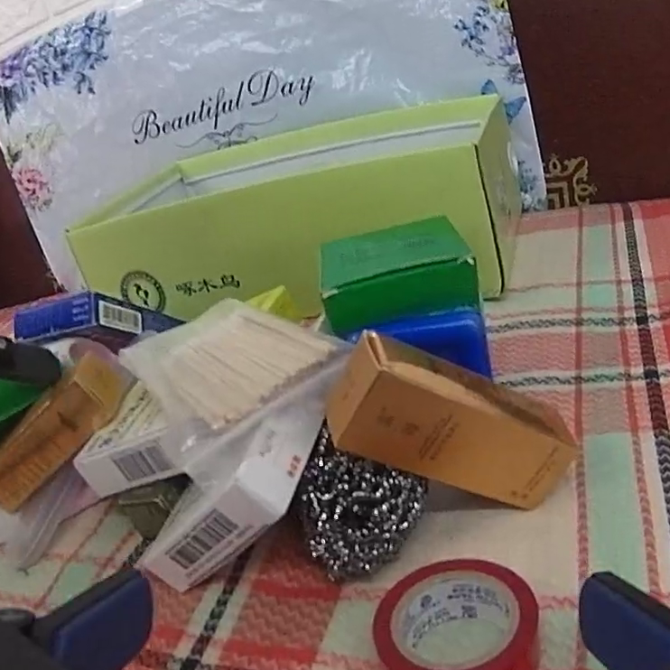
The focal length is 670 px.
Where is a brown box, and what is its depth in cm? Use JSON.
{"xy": [408, 411], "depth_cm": 20.3}
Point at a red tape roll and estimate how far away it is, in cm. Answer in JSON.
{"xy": [453, 631], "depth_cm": 19.7}
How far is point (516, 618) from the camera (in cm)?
17.9
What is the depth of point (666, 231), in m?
0.383
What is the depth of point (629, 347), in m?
0.302
